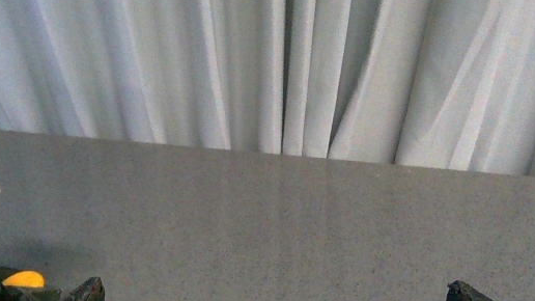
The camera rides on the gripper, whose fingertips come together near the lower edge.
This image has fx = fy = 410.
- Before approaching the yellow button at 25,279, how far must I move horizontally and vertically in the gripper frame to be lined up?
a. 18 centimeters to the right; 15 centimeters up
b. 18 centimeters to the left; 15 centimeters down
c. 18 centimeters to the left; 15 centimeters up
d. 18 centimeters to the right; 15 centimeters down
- b. 18 centimeters to the left; 15 centimeters down
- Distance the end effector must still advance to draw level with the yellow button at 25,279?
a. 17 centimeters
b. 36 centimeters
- a. 17 centimeters
